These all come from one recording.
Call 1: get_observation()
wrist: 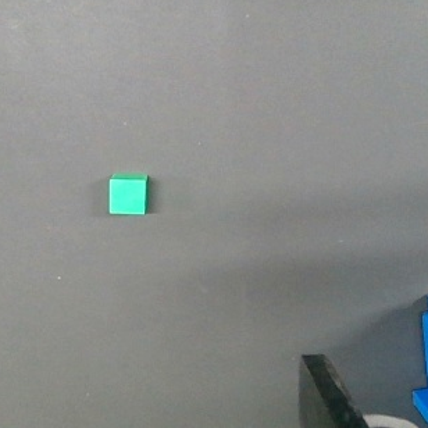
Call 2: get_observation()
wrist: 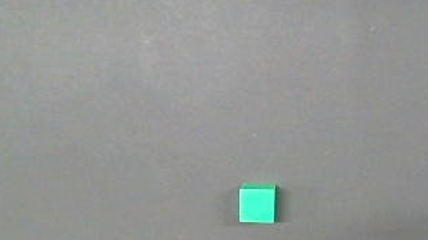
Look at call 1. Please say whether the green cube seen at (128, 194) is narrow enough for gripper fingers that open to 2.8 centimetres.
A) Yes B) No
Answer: B
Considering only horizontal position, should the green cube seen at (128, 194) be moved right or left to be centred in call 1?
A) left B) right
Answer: B
